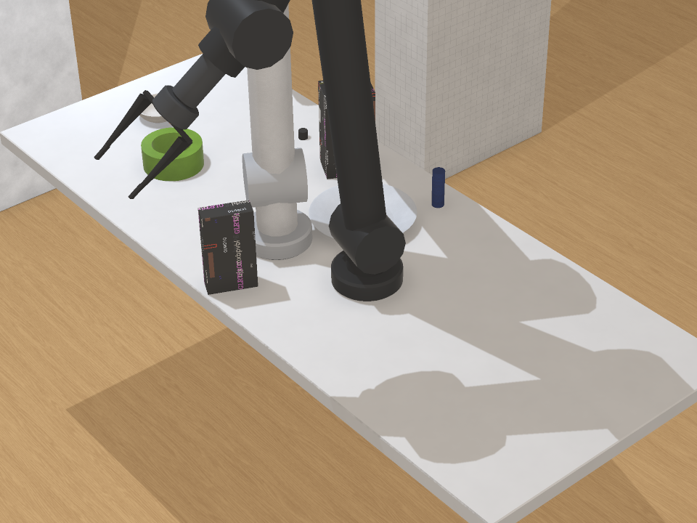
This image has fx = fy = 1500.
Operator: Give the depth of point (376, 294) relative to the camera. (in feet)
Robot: roughly 8.2 ft
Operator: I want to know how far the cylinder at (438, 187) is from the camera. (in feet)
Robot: roughly 8.9 ft
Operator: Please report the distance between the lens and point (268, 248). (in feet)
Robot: roughly 8.5 ft
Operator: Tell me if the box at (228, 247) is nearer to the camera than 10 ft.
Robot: yes
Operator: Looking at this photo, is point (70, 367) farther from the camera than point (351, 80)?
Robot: yes
